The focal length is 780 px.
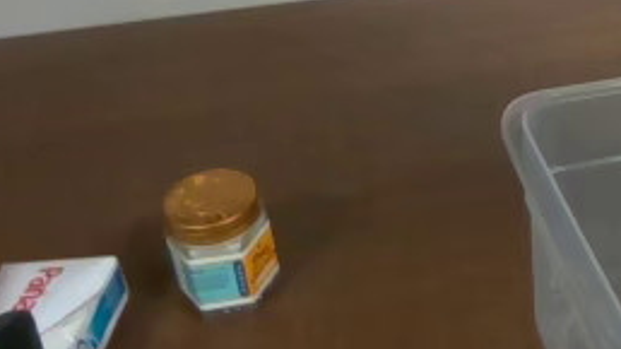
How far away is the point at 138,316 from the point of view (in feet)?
1.189

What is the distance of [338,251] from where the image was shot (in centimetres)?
37.6

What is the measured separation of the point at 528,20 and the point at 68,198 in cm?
32.5

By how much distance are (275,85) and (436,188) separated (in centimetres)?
15.7

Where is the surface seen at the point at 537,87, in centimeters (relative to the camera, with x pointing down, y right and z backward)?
(-5.3, 14.1, -46.8)

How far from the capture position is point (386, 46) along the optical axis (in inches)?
21.22

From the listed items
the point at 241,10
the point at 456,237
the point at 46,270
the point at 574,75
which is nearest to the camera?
the point at 46,270

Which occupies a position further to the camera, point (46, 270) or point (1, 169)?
point (1, 169)

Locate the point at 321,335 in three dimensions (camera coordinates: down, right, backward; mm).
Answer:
(66, 6, -336)

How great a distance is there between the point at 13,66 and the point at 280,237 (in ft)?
0.988

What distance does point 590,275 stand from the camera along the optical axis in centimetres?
20.9

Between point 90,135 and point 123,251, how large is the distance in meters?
0.119

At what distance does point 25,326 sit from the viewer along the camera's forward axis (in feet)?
0.329

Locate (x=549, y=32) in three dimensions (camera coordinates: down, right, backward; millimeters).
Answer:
(-98, 167, -523)

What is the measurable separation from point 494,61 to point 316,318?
23.8cm

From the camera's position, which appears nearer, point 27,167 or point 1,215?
point 1,215

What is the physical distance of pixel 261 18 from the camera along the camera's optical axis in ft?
1.999

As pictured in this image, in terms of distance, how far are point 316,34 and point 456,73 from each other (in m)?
0.120

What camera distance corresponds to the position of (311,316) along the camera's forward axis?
0.344m

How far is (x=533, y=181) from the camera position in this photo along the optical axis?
0.813 ft

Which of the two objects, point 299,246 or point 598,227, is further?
point 299,246

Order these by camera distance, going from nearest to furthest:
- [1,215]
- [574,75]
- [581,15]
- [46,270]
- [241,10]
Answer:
[46,270], [1,215], [574,75], [581,15], [241,10]

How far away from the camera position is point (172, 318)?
35.8cm
